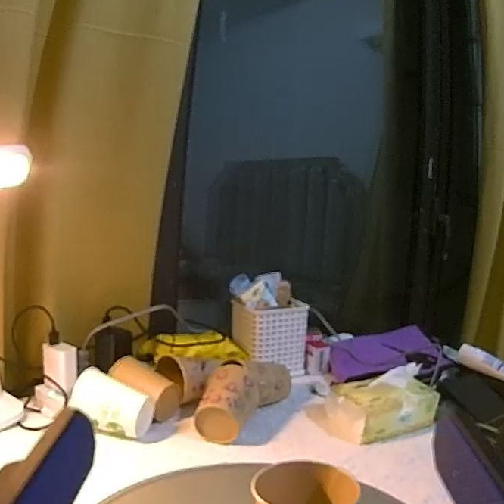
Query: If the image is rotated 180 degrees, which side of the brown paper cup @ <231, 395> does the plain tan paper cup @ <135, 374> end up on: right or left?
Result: Right
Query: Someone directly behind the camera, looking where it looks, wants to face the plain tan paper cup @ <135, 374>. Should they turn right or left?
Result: Left
